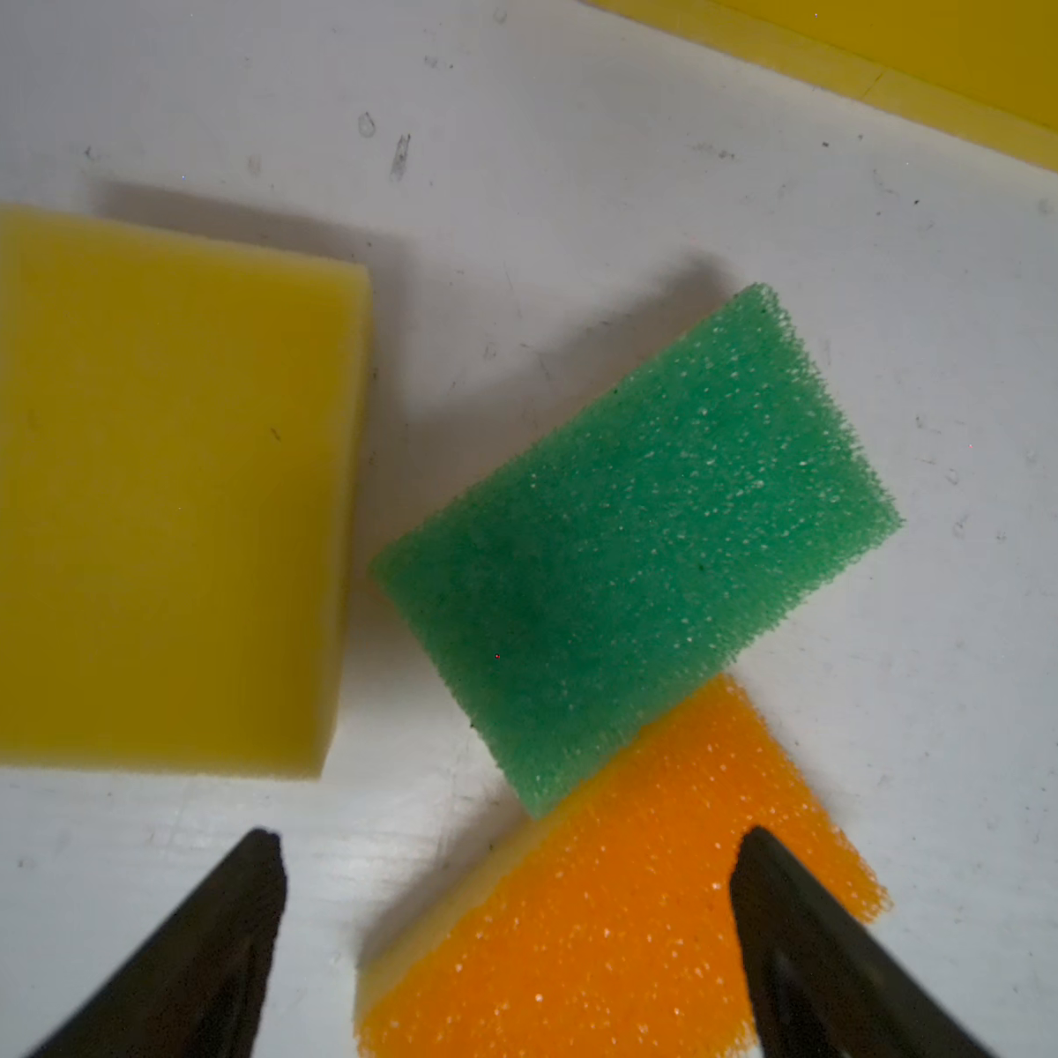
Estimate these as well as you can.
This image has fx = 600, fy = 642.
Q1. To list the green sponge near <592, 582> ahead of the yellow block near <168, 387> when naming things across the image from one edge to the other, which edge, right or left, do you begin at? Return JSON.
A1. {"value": "right"}

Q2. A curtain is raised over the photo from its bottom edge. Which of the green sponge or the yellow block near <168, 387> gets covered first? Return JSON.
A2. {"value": "the green sponge"}

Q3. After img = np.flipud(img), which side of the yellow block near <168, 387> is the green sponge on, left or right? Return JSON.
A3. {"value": "right"}

